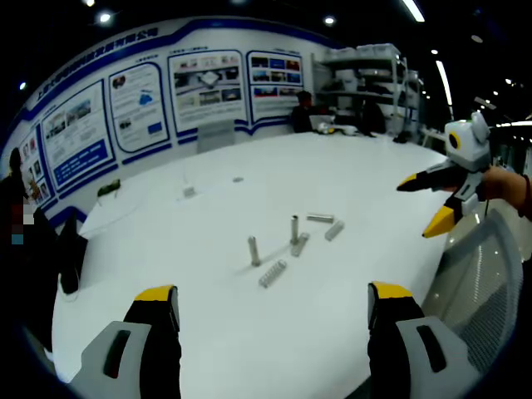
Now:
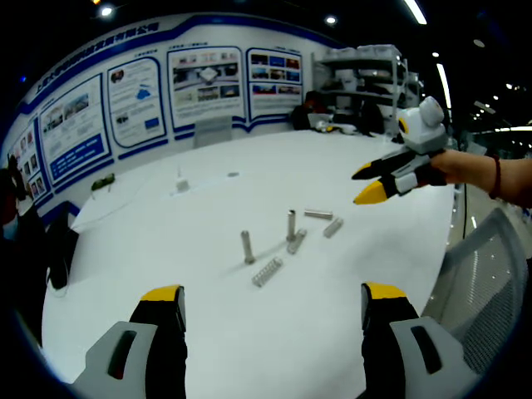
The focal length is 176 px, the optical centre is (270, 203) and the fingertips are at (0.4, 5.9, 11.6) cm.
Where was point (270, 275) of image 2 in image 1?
[275, 276]
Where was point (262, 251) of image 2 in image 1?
[267, 254]
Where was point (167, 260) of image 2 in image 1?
[175, 264]
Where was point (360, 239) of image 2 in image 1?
[360, 241]
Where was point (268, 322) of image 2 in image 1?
[273, 321]
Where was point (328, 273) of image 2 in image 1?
[331, 274]
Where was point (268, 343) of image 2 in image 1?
[273, 340]
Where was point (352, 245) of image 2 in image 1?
[353, 247]
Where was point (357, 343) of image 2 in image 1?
[363, 343]
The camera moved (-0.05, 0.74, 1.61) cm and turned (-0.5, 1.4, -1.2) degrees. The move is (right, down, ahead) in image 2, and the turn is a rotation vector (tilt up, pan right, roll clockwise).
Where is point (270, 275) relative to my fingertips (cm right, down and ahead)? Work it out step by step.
Match in image 1: (275, 276)
Lens distortion: small
Corrected for the turn = (275, 276) rotated by (0.5, -1.4, 1.2) degrees = (269, 274)
Parallax in x = 269 - 270 = -1 px, too small to triangulate
Estimated depth ≈ 24.2 cm
Right of the camera ≈ 0.0 cm
Down from the camera ≈ 10.4 cm
From the fingertips = (right, down, depth) - fingertips = (0.0, 10.4, 24.2) - (0.4, 5.9, 11.6) = (-0.4, 4.5, 12.6) cm
Would closing now pinch that exact spot? no
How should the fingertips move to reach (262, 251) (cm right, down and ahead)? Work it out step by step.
Match in image 1: (267, 254)
Lens distortion: small
Corrected for the turn = (267, 254) rotated by (0.5, -1.4, 1.2) degrees = (262, 252)
Parallax in y = 252 - 251 = 1 px, too small to triangulate
Estimated depth ≈ 28.4 cm
Right of the camera ≈ -1.3 cm
Down from the camera ≈ 7.9 cm
From the fingertips = (right, down, depth) - fingertips = (-1.3, 7.9, 28.4) - (0.4, 5.9, 11.6) = (-1.7, 2.0, 16.8) cm
Would closing now pinch that exact spot? no
